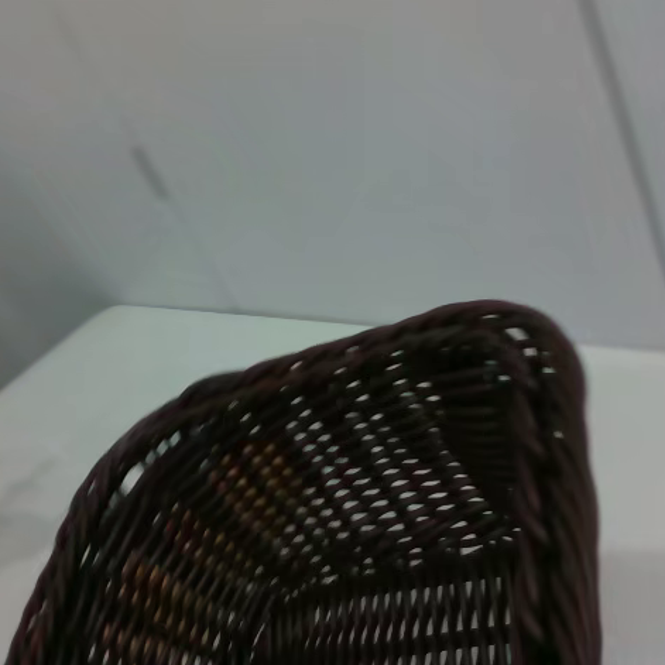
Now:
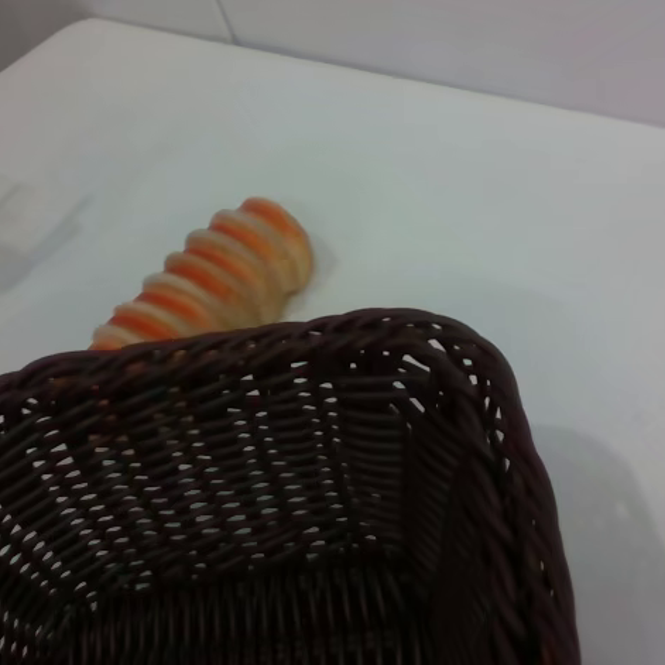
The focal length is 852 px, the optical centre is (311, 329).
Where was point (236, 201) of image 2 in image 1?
hidden
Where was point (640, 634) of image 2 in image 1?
out of view
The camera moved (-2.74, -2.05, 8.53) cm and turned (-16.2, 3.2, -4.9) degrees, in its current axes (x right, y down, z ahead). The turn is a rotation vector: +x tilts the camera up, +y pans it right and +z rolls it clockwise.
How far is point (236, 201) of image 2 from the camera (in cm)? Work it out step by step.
Same point in image 1: hidden, so can't triangulate
Depth by eye: about 48.2 cm
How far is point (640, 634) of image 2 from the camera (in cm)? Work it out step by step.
Same point in image 1: out of view, so can't triangulate
Depth by eye: about 25.8 cm
